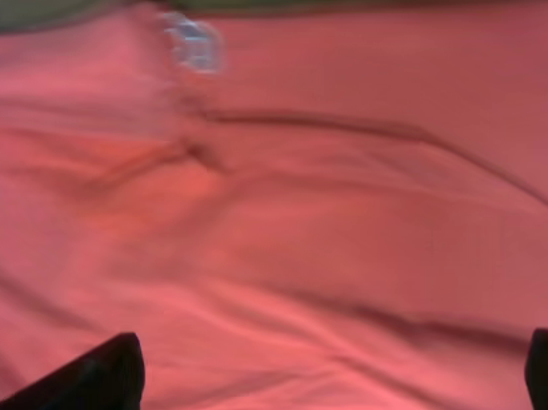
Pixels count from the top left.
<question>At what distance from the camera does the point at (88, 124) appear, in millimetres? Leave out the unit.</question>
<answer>313</answer>
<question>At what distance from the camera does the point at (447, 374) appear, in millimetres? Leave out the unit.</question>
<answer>271</answer>
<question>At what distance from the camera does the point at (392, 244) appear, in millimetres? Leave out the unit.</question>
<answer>267</answer>
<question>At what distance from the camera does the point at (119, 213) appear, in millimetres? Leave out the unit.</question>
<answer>320</answer>
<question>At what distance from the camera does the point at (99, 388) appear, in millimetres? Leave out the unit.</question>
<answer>86</answer>
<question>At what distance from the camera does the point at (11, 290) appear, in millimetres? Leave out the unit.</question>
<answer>359</answer>
